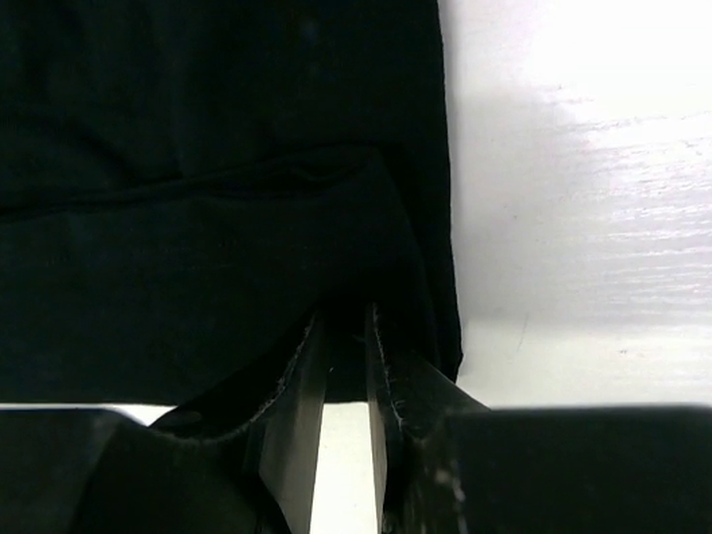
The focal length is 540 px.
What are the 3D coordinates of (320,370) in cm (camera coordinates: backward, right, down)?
(-12.6, -0.8, 2.4)

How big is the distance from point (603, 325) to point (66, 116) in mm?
158

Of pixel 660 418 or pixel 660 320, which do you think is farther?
pixel 660 320

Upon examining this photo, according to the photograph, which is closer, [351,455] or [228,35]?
[228,35]

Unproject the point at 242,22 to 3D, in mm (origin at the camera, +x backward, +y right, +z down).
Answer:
(-123, -27, -57)

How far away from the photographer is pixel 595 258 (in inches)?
5.28

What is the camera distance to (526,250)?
0.451ft

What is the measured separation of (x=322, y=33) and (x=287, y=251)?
0.191ft

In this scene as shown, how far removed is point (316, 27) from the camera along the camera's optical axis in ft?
0.39

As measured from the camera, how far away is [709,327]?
0.14 meters

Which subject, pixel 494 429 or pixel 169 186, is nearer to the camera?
pixel 494 429

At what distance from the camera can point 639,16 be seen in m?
0.10

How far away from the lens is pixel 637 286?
0.14m

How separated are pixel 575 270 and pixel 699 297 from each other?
0.102ft

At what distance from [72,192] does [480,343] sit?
0.13 m

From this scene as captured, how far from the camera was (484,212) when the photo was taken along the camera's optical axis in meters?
0.14

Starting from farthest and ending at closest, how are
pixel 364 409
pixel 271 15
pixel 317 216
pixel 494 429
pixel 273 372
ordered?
pixel 364 409
pixel 317 216
pixel 271 15
pixel 273 372
pixel 494 429

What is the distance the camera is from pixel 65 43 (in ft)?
0.45

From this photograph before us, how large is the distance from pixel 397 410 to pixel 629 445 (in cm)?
4.8

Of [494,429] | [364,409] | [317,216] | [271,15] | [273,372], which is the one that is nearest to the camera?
[494,429]

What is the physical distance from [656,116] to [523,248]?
4.3 cm

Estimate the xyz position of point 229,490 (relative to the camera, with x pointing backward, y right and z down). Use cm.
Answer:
(-5.1, -1.2, 2.1)

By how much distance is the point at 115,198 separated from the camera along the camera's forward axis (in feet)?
0.51
